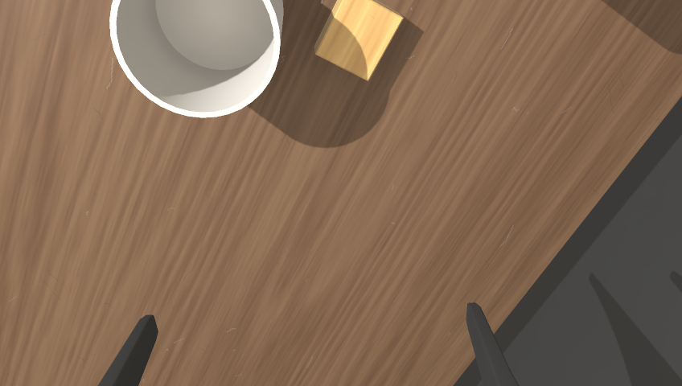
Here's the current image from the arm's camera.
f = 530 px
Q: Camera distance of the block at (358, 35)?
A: Estimated at 32.1 centimetres.
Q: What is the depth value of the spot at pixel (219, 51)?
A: 33.7 centimetres from the camera.
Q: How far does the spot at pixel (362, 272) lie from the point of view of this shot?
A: Close to 43.4 centimetres.
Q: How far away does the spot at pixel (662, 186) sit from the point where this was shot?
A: Approximately 48.4 centimetres.
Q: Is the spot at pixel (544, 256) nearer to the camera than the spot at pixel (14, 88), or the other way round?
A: The spot at pixel (14, 88), I think.
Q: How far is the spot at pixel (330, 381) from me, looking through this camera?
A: 49.1 centimetres.
